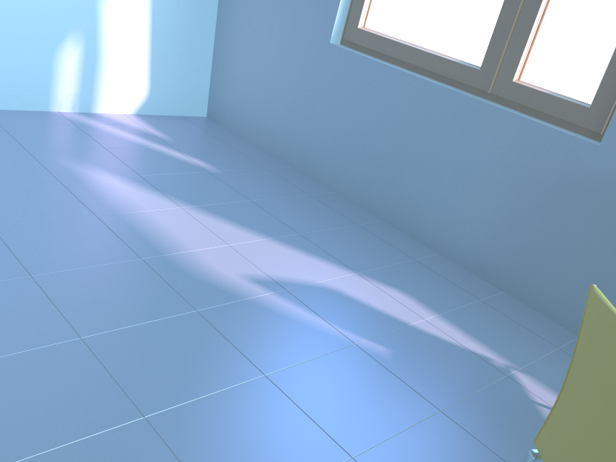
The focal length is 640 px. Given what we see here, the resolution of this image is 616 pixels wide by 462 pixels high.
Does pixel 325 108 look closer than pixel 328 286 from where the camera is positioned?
No

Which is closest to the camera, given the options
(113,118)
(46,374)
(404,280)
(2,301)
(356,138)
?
(46,374)

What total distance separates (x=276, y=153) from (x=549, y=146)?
1620 millimetres

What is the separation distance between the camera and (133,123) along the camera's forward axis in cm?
363

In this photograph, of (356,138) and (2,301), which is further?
(356,138)

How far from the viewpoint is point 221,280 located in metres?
2.24

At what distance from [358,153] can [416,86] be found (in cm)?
47

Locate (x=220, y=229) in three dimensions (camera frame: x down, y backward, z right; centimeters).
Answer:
(-1, -262, -36)

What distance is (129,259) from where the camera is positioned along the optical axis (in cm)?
221

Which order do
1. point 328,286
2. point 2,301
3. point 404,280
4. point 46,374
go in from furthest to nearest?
point 404,280 → point 328,286 → point 2,301 → point 46,374

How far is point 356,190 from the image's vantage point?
3.28m

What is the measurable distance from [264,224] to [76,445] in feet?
4.92

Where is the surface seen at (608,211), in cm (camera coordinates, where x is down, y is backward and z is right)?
(-7, -241, 112)

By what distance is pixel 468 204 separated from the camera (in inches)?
111

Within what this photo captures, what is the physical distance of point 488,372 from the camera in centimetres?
212

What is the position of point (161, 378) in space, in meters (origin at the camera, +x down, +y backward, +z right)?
(0.39, -1.69, -0.39)

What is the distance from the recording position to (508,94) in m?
2.69

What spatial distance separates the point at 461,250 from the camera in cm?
287

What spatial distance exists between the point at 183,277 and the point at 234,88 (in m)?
1.99

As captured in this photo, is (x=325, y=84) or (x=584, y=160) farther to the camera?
(x=325, y=84)

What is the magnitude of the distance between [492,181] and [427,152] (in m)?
0.35

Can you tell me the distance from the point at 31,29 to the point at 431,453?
2813 mm

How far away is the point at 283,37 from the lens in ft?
11.6
